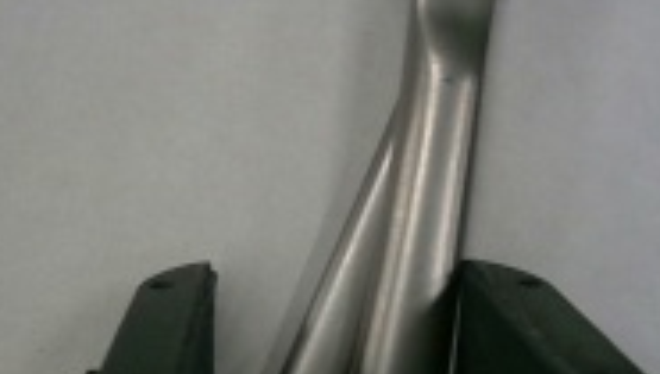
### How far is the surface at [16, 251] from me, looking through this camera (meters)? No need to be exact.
0.11 m

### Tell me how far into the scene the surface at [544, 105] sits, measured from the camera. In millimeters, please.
126 mm

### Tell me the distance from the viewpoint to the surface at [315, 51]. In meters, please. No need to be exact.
0.13 m

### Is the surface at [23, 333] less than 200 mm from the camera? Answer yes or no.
Yes

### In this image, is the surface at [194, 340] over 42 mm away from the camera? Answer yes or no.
Yes

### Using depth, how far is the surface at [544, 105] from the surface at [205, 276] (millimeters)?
60 mm

